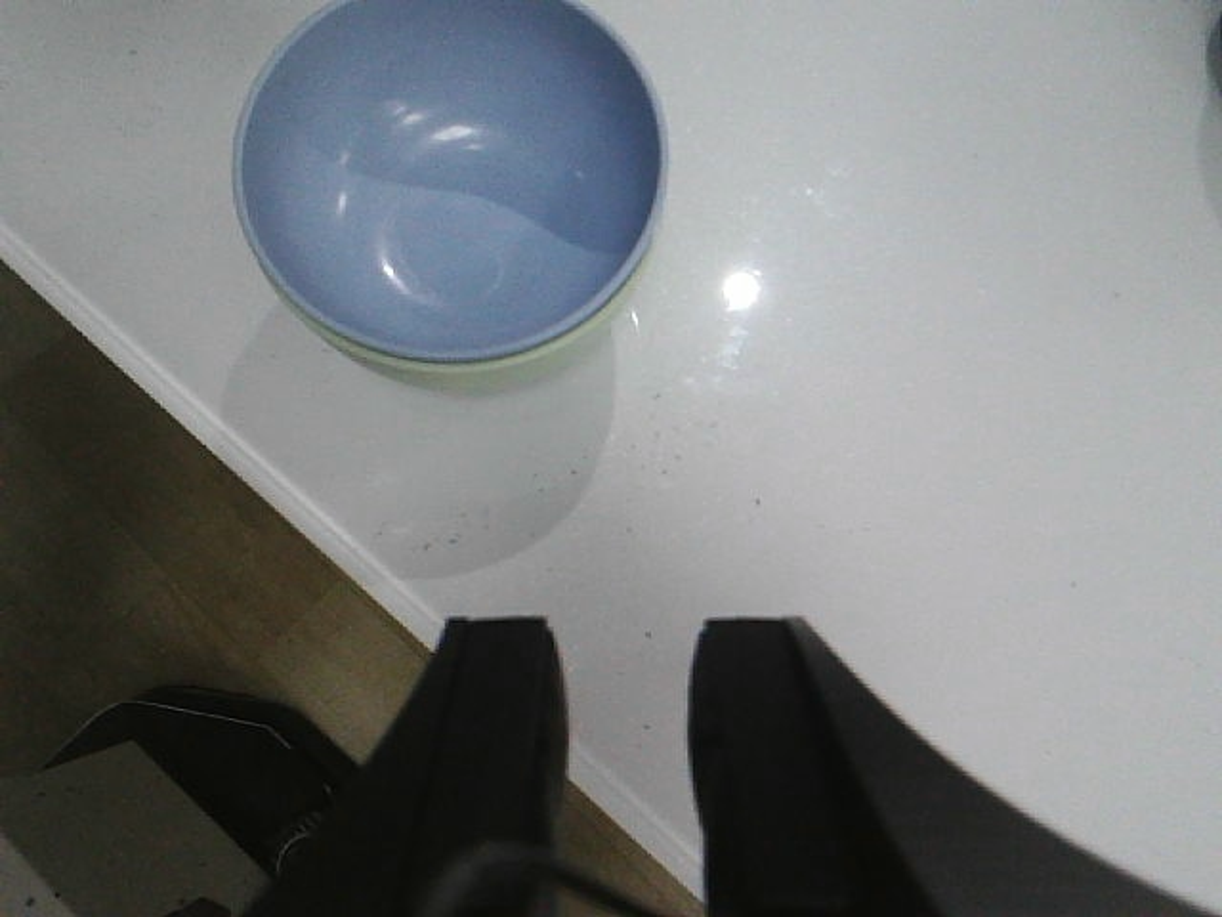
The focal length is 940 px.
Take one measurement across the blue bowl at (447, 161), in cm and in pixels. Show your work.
True size ≈ 13.2 cm
Edges: (235, 182), (661, 182)
Size in pixels = 661 − 235 = 426 px
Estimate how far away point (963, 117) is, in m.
0.405
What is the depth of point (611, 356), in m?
0.353
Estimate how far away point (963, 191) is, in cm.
39.0
